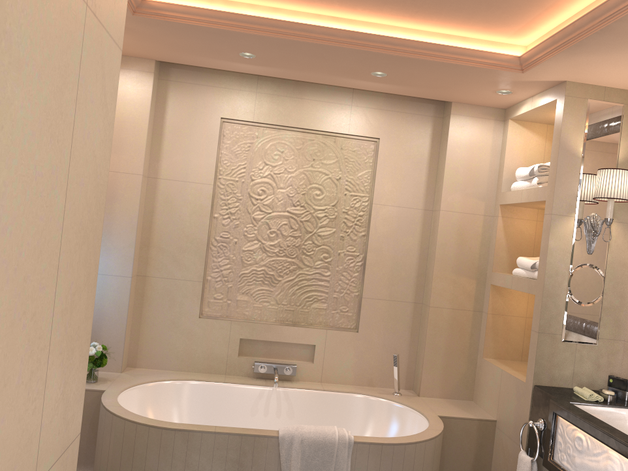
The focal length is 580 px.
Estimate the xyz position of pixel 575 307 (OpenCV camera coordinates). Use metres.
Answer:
(1.41, 0.39, 3.11)

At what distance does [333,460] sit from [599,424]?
1.21 meters

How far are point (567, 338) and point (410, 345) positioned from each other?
1.12m

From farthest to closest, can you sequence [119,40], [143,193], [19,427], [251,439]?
1. [143,193]
2. [251,439]
3. [119,40]
4. [19,427]

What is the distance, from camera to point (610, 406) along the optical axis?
283 cm

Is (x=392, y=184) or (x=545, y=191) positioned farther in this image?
(x=392, y=184)

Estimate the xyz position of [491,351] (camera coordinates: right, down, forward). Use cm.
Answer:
(116, 76, 378)

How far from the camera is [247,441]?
2800 mm

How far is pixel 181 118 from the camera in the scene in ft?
12.4

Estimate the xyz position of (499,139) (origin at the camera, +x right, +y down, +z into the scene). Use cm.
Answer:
(123, -64, 385)

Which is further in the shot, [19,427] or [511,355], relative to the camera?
[511,355]

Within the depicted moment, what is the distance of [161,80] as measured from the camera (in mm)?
3764

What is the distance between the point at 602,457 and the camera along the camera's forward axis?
95.2 inches

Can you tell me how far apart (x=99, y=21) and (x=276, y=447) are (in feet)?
7.87

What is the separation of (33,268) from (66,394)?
272 mm

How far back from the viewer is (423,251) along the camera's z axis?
3.96m

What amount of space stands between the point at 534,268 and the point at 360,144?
4.58 ft

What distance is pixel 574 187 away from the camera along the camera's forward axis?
3.11 m

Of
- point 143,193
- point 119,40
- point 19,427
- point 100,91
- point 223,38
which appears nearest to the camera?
point 19,427

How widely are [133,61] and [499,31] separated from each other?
217 cm

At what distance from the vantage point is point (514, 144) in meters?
3.78

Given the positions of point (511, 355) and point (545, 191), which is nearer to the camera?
point (545, 191)

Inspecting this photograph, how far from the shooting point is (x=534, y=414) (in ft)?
9.99
